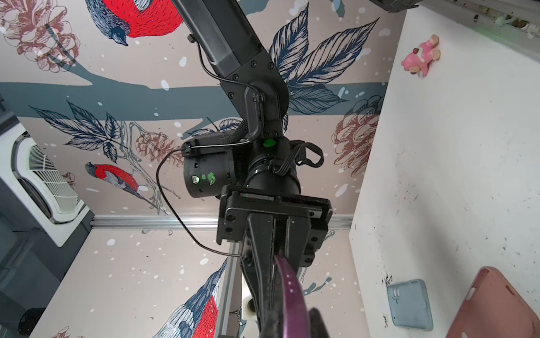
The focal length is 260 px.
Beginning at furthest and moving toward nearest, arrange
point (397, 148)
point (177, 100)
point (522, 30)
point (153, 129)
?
point (153, 129) > point (177, 100) > point (397, 148) > point (522, 30)

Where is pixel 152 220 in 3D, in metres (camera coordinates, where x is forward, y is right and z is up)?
(0.996, -0.422, -0.176)

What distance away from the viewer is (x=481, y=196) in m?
0.299

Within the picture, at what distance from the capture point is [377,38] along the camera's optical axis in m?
0.592

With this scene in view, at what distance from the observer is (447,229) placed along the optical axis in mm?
365

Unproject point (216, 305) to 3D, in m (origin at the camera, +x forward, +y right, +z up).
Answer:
(0.800, -0.157, -0.383)

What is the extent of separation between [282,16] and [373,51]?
22.8 centimetres

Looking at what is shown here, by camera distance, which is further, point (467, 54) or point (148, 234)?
point (148, 234)

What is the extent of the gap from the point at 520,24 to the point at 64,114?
3.042ft

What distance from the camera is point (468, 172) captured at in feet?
1.058

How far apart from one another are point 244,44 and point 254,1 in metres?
0.368

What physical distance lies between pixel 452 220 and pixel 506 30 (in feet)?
0.759

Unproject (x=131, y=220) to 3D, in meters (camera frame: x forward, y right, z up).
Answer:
(0.998, -0.497, -0.176)

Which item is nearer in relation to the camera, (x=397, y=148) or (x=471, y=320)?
(x=471, y=320)

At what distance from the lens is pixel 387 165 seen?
0.587 m

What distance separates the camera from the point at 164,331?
75.9 cm

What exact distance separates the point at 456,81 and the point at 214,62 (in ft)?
1.085

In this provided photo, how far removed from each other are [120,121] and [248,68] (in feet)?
1.975

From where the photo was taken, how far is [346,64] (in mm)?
627

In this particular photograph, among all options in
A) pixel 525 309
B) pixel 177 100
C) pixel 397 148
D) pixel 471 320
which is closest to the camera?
pixel 525 309

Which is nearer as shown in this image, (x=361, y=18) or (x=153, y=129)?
(x=361, y=18)

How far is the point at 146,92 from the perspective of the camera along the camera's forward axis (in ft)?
2.227

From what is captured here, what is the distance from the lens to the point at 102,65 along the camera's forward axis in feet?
2.107
